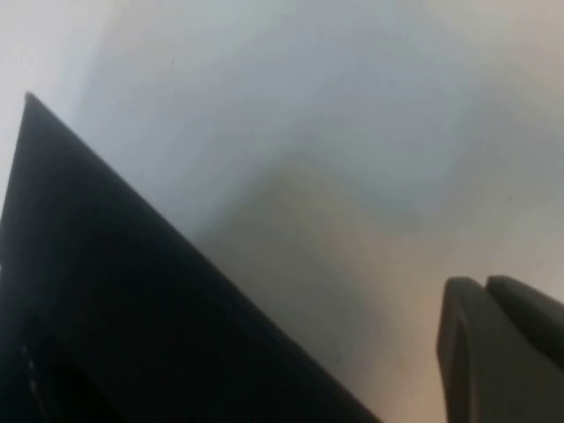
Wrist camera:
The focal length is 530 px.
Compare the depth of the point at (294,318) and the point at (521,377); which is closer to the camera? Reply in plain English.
Closer: the point at (521,377)

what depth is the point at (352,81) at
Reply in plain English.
It's 0.206m away.

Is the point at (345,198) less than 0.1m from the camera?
No.

